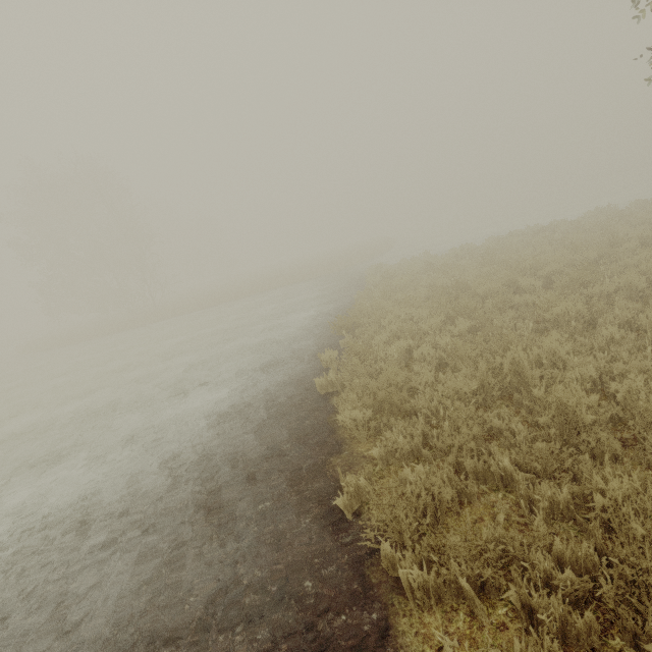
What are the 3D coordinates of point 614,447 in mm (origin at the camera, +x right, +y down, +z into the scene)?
(2750, 1159, 3104)

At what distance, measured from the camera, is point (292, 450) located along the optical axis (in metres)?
5.01

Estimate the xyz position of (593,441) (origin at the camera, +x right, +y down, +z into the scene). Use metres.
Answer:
(2.64, 1.14, 3.22)

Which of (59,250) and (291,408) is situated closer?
(291,408)

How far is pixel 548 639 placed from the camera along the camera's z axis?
1.86 metres

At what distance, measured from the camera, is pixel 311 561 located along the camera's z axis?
10.5 feet

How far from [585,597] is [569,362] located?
3.09m

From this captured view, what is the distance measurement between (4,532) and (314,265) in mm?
30065

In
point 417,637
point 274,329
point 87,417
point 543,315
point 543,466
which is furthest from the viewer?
point 274,329

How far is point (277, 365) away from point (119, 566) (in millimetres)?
5561

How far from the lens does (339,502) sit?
348 cm

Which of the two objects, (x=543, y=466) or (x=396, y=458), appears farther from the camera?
(x=396, y=458)

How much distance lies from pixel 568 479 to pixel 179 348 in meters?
15.0

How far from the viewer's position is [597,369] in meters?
4.53

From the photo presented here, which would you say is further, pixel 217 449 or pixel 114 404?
pixel 114 404

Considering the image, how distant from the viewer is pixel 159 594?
10.9 feet

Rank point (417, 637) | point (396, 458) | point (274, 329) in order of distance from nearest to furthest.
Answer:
point (417, 637)
point (396, 458)
point (274, 329)

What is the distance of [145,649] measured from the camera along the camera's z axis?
2855 mm

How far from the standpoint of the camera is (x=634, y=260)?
7777 mm

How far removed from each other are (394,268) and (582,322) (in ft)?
38.9

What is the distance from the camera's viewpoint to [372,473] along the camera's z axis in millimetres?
3781
